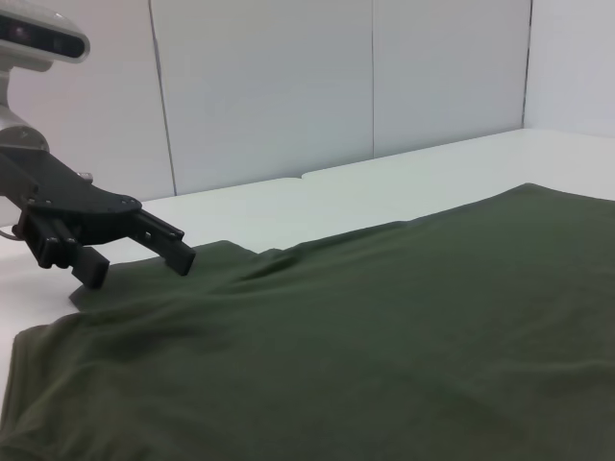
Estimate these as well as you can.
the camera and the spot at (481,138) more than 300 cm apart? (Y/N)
N
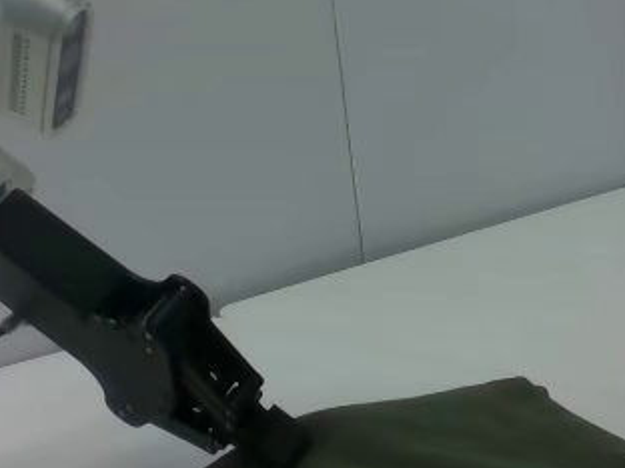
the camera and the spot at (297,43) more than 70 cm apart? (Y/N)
Y
